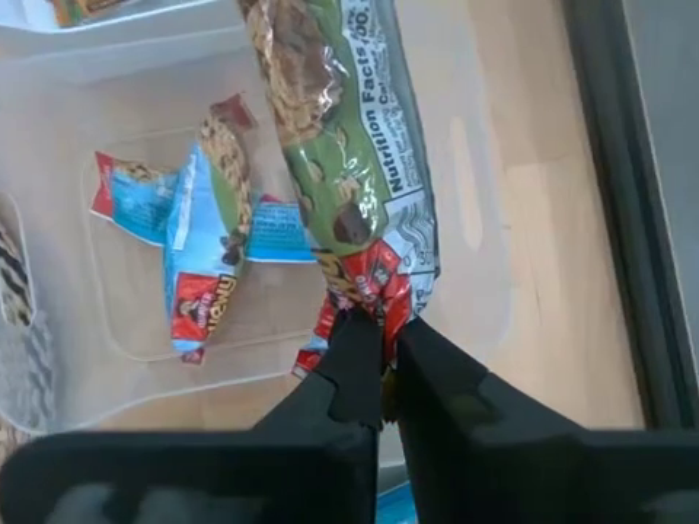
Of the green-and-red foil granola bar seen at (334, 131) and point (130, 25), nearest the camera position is the green-and-red foil granola bar seen at (334, 131).
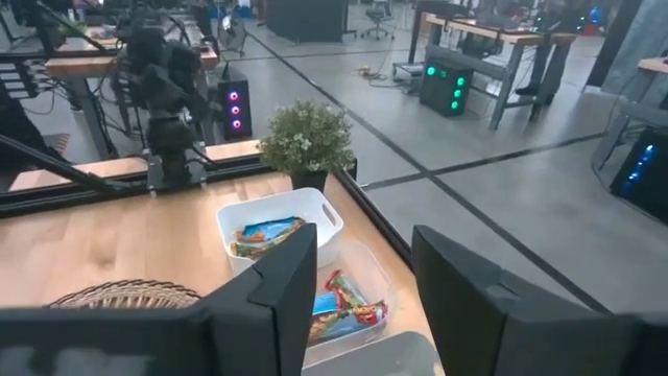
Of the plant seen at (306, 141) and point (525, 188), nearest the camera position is the plant seen at (306, 141).
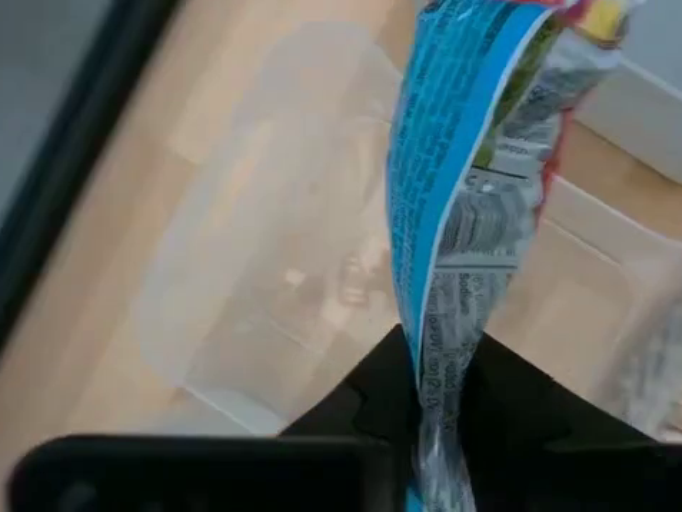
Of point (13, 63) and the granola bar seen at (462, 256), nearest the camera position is the granola bar seen at (462, 256).
